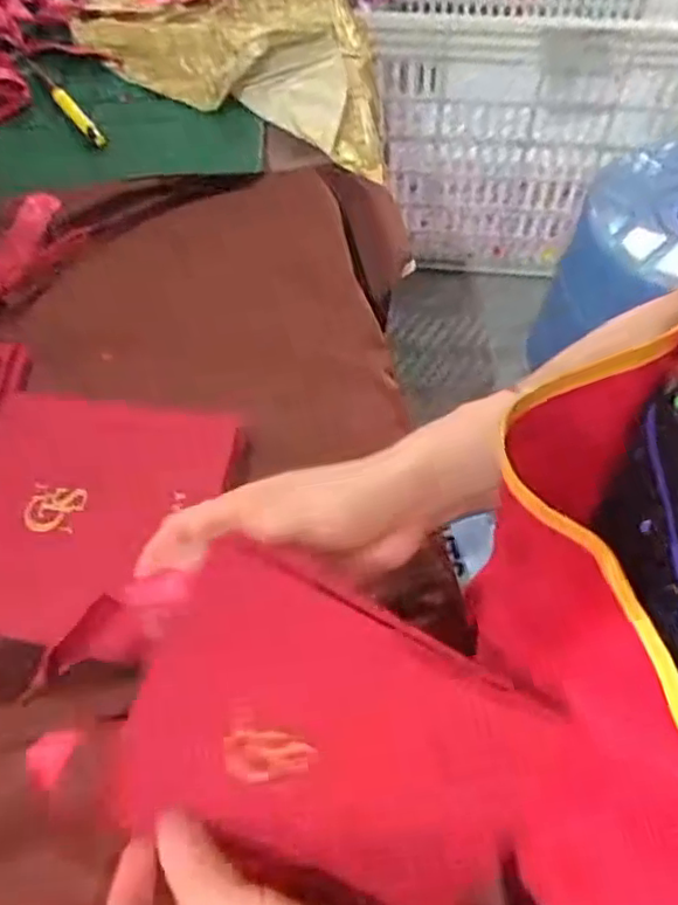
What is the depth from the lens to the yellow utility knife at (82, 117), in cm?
55.1
